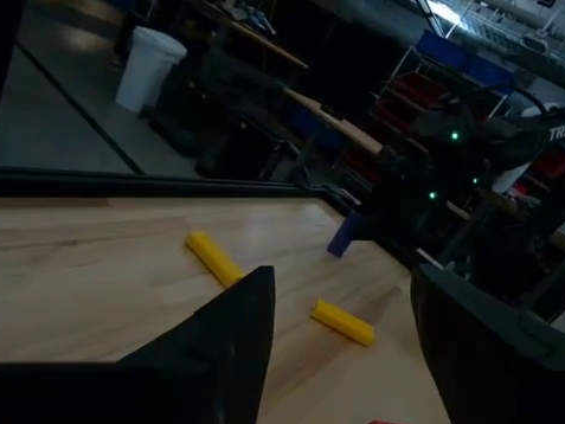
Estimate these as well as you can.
in my own camera frame should I move up or down so I'm pointing straight at the yellow block seen at [327, 313]
Answer in a sentence.
Answer:
In the gripper's camera frame, the direction toward the yellow block seen at [327, 313] is down.
